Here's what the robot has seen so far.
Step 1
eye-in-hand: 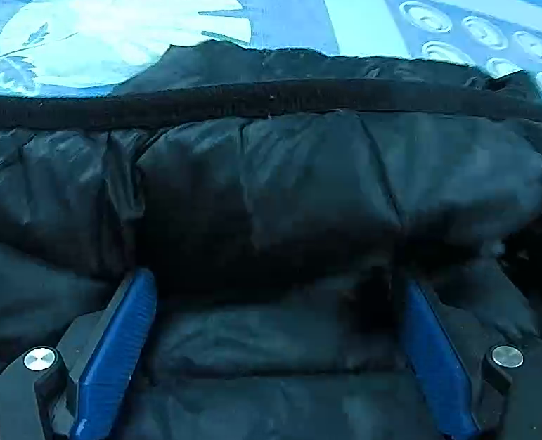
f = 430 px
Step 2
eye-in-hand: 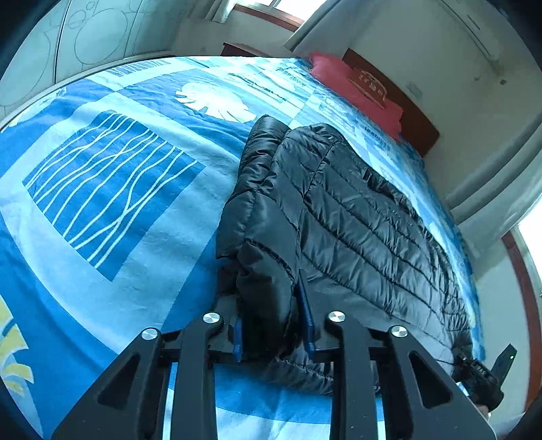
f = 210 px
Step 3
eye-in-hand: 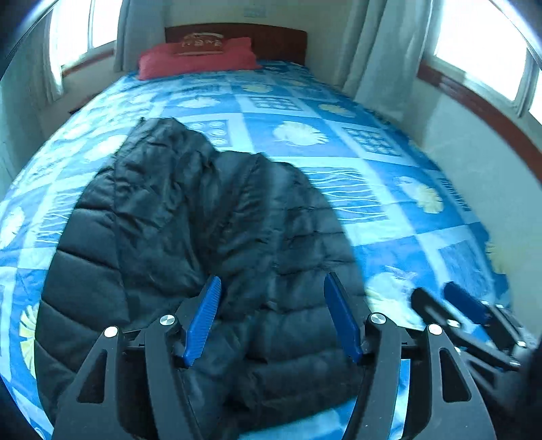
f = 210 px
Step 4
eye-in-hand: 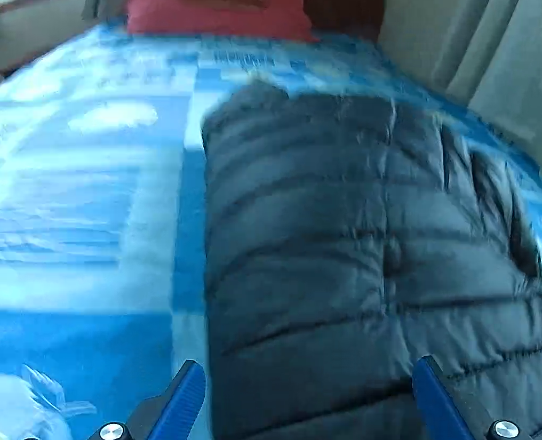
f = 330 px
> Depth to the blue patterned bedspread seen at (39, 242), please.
22.8cm.
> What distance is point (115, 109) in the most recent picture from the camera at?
45.3cm.
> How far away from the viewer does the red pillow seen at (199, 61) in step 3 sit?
91.0cm.
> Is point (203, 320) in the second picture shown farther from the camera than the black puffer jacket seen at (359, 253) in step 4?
No.
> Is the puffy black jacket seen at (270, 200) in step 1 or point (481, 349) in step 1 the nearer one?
Point (481, 349) in step 1.
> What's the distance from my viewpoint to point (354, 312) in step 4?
13.1cm.
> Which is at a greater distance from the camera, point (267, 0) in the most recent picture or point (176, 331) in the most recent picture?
Point (267, 0) in the most recent picture.
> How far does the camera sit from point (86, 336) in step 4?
17.9cm.
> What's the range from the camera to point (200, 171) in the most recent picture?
34.3cm.
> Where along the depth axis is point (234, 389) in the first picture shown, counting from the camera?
10.0cm.
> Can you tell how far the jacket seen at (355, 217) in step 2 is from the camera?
18.5cm.
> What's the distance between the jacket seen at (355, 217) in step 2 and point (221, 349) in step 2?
16.5cm.
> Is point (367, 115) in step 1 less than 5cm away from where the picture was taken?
No.
